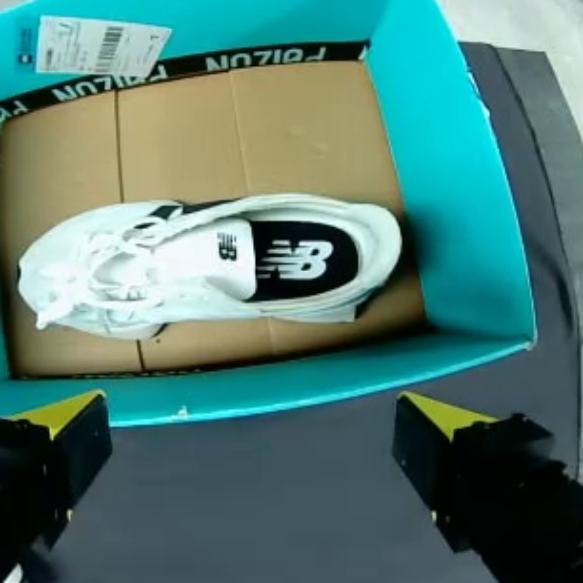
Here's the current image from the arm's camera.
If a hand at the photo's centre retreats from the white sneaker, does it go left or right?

Right.

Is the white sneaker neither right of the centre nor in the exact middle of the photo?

Yes.

